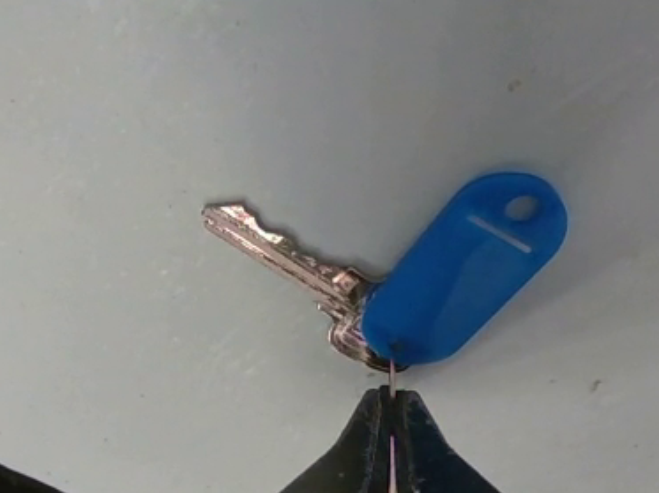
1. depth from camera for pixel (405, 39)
Roughly 106 mm
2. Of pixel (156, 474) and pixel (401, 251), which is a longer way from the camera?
Pixel (156, 474)
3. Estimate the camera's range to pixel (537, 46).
Roughly 105 mm
